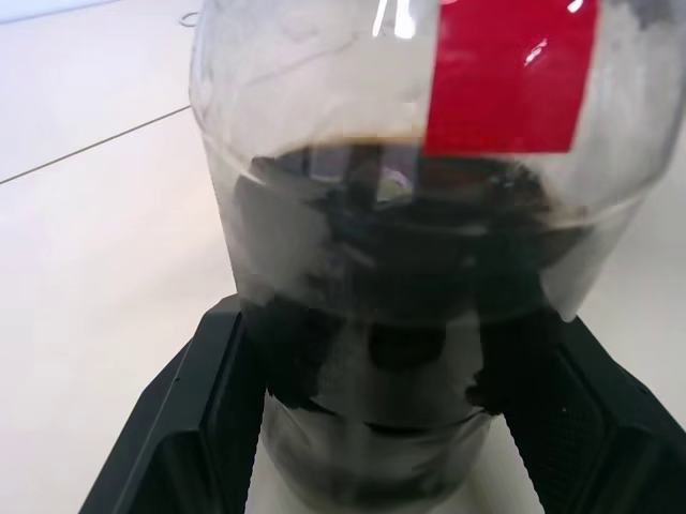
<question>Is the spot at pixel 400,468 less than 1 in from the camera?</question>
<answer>No.</answer>
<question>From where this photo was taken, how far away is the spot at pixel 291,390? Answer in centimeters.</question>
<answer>I'd say 7.3 cm.</answer>
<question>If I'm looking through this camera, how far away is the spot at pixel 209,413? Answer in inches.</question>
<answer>Its depth is about 2.4 in.</answer>
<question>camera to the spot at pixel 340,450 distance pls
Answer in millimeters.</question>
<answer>Depth: 77 mm.</answer>
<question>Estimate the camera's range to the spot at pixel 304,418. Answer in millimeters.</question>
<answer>Approximately 75 mm.</answer>
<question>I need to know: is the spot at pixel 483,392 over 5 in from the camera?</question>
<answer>No.</answer>
